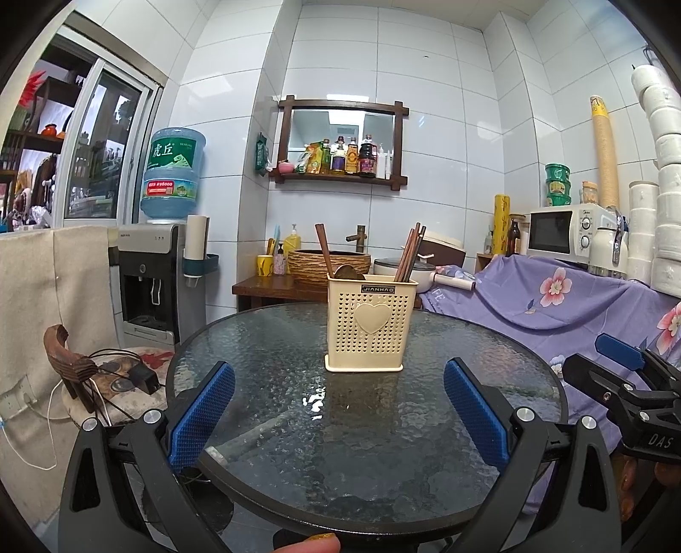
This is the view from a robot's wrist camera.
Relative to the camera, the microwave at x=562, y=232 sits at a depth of 81 centimeters.
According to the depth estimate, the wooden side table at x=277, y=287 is 106 centimeters from the camera.
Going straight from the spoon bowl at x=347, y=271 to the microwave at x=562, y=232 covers 105 centimeters.
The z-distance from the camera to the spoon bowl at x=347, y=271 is 43 centimeters.
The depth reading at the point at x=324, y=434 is 27 centimeters.
